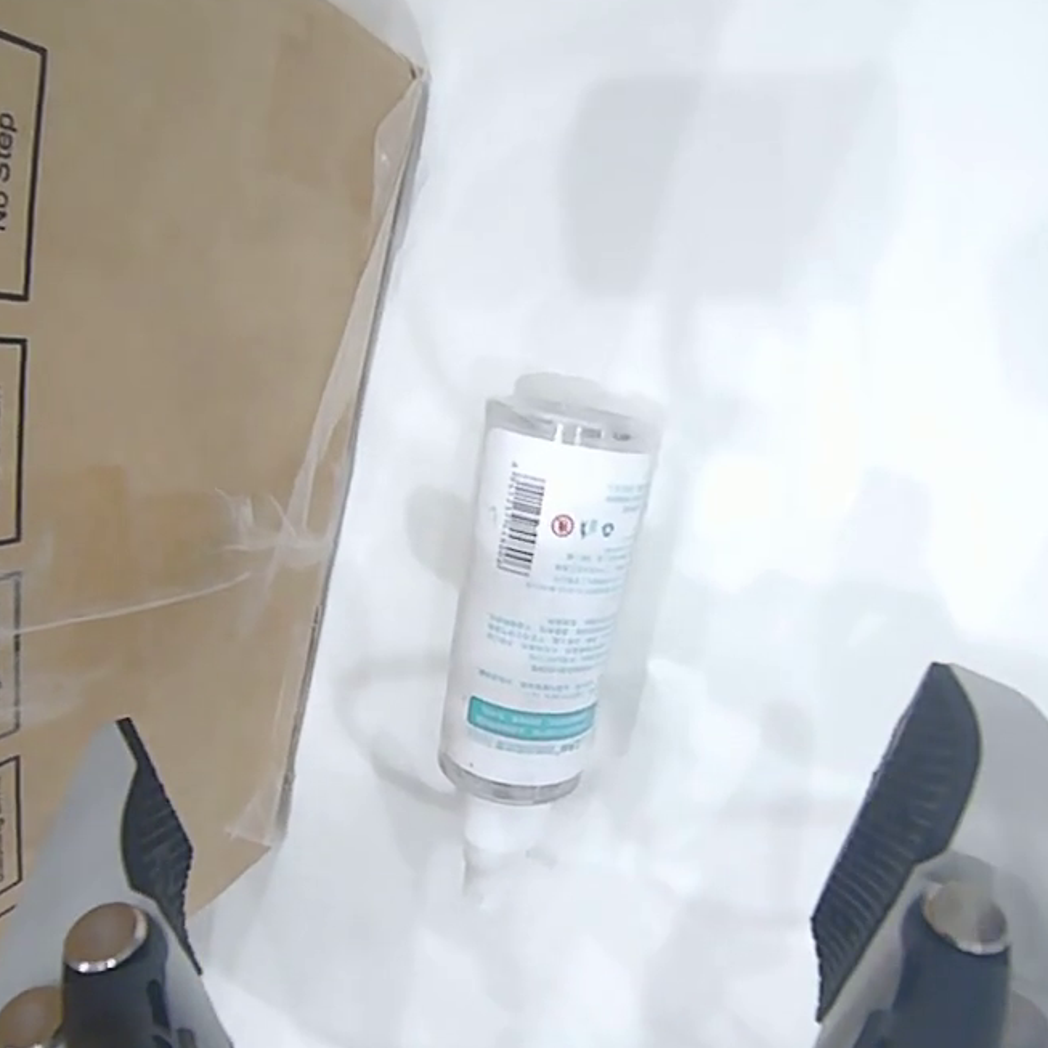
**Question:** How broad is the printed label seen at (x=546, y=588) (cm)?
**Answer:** 3.6

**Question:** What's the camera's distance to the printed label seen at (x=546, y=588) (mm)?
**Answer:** 175

